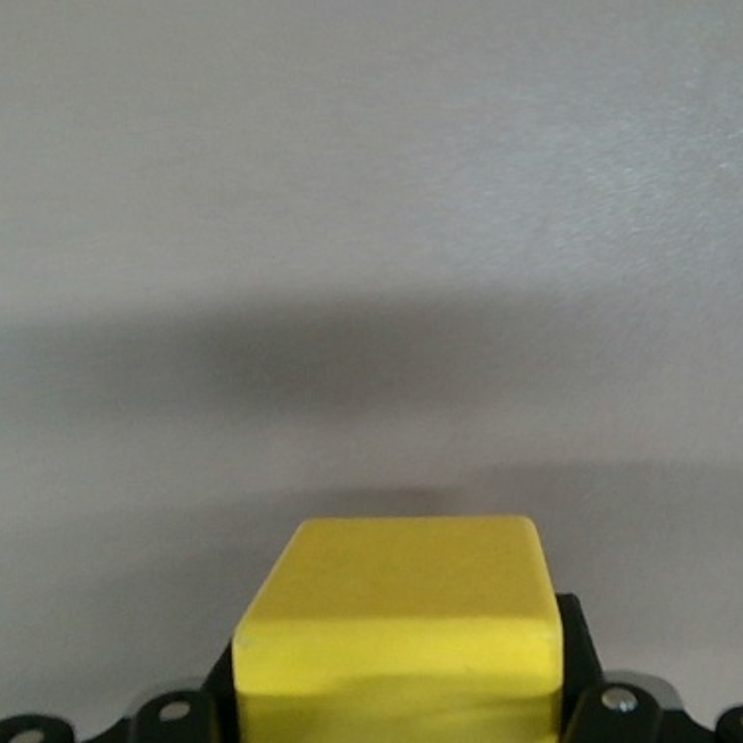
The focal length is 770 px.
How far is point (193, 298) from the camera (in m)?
0.197
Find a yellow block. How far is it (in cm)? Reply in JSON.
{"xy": [397, 646], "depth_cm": 11.5}
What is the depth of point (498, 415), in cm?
19.9
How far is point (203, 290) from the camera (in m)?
0.196
